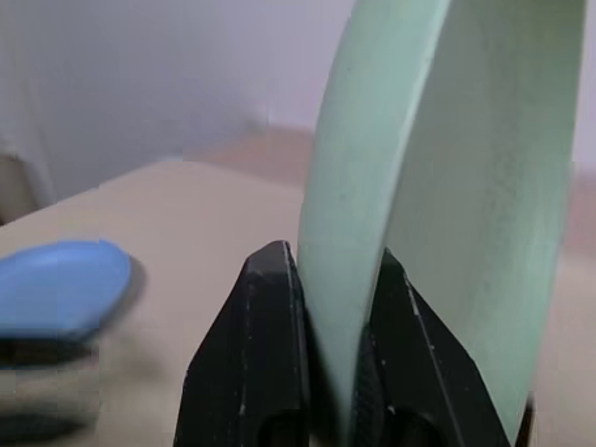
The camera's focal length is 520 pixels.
camera depth of the point at column 348, row 133 (centimetres) ... 7
camera depth of the point at column 138, row 265 (centimetres) ... 54
camera depth of the point at column 314, row 227 (centimetres) ... 7
camera depth of the point at column 354, row 93 (centimetres) ... 7
